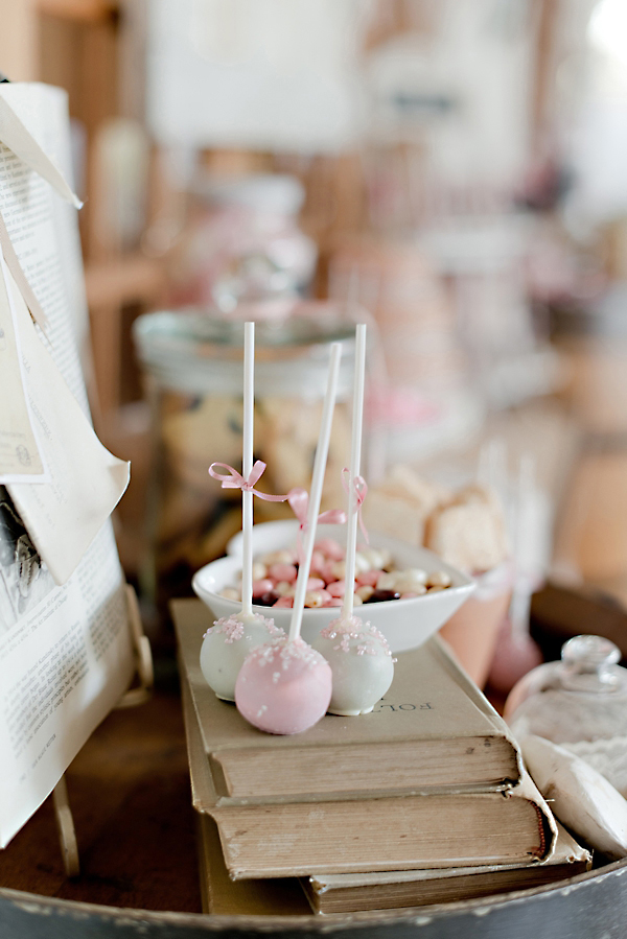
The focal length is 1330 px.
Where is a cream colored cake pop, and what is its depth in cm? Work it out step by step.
Pixel: (350, 631)
Opposite edges: (353, 712), (360, 324)
Size in the image = √((360 - 353)² + (712 - 324)²) = 388 px
Real size ≈ 16.0 cm
Depth = focal length × real size / size in the image = 1330 × 16.0 / 388 = 54.8 cm
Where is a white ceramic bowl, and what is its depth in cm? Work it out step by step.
Pixel: (380, 614)
Opposite edges: (201, 568), (460, 604)
Size in the image = √((460 - 201)² + (604 - 568)²) = 261 px
Real size ≈ 12.0 cm
Depth = focal length × real size / size in the image = 1330 × 12.0 / 261 = 61.1 cm
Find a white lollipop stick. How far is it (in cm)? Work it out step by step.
Pixel: (316, 489)
Opposite edges: (293, 641), (339, 343)
Size in the image = √((339 - 293)² + (641 - 343)²) = 302 px
Real size ≈ 12.0 cm
Depth = focal length × real size / size in the image = 1330 × 12.0 / 302 = 52.8 cm
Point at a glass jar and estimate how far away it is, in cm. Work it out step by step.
Pixel: (215, 424)
Opposite edges: (146, 595), (299, 303)
Size in the image = √((299 - 146)² + (595 - 303)²) = 330 px
Real size ≈ 20.0 cm
Depth = focal length × real size / size in the image = 1330 × 20.0 / 330 = 80.6 cm
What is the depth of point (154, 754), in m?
0.738
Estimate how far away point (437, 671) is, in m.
0.603
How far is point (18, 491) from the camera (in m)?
0.530
